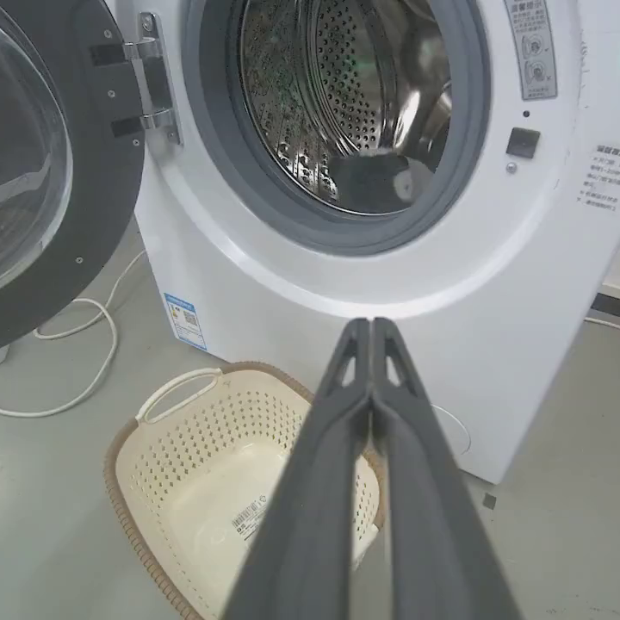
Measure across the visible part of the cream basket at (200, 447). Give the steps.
Actual size: about 25.5 cm
Edges: (148, 571), (237, 363)
Apparent size = sqrt((237 - 148)^2 + (571 - 363)^2) = 226 px
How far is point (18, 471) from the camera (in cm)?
60.6
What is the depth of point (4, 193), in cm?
39.3
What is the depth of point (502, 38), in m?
0.31
